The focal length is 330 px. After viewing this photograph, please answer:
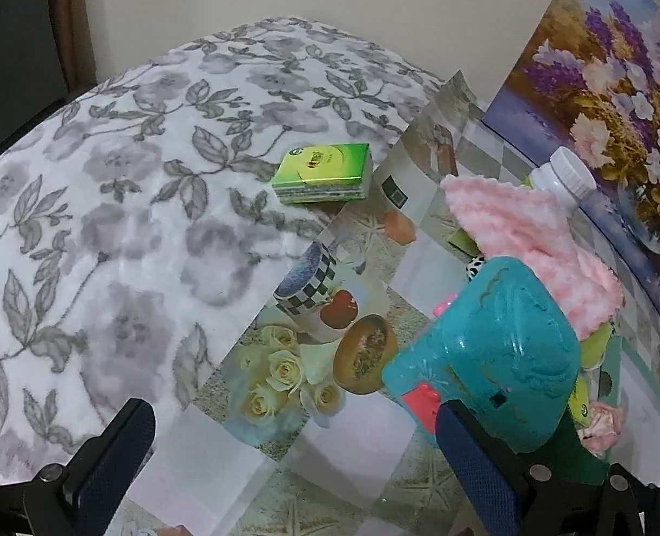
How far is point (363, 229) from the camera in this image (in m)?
0.232

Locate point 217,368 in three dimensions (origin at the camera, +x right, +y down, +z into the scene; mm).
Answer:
(-57, 51, 157)

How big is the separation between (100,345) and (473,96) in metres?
0.584

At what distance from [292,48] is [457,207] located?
1.128 feet

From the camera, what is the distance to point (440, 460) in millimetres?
175

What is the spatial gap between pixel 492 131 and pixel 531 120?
0.214 feet

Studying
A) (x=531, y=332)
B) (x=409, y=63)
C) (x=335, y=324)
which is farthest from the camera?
(x=409, y=63)

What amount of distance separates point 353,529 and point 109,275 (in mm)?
215

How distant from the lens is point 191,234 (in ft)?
0.673

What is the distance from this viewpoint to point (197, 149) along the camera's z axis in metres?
0.245

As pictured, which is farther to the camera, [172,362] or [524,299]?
[172,362]

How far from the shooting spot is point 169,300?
180mm

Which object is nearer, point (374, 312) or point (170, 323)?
point (170, 323)

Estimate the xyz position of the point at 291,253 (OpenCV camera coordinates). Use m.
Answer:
(-0.025, -0.009, 0.218)

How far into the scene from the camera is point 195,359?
0.167 metres

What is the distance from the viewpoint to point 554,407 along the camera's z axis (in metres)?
0.116

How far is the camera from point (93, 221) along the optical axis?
0.191 m

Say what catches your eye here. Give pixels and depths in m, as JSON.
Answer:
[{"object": "pink cloth", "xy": [531, 244], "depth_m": 0.206}, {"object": "grey floral cushion", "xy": [89, 228], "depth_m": 0.187}]
